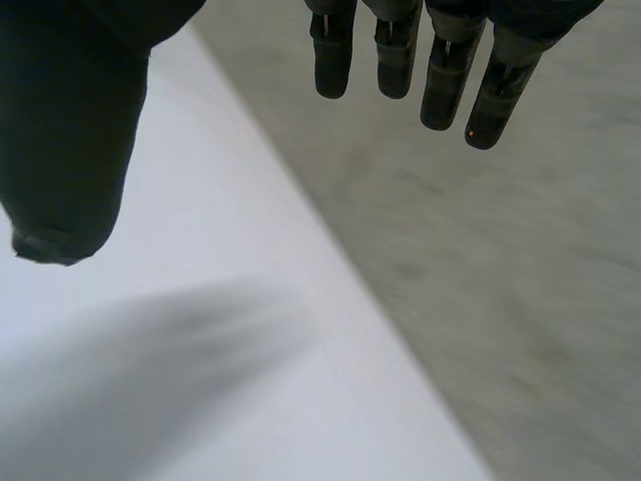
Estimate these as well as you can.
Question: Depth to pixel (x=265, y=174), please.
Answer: 589mm

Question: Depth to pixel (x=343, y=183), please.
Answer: 621mm

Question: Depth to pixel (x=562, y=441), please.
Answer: 491mm

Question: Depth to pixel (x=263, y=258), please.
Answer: 439mm

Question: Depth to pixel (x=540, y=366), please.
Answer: 500mm

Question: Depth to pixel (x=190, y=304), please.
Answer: 314mm

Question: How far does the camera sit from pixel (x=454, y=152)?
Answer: 541mm

